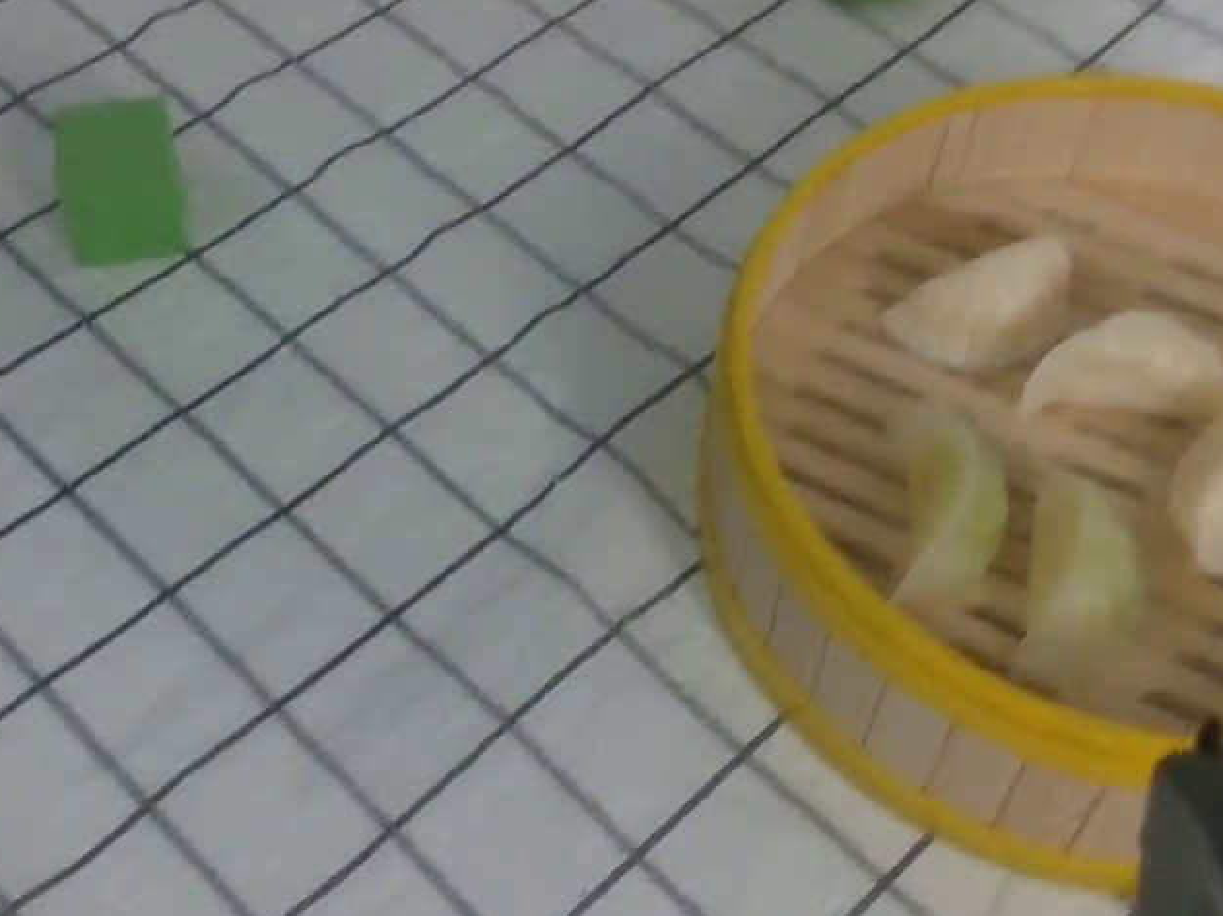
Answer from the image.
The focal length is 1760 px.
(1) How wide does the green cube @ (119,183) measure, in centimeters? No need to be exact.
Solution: Approximately 4 cm.
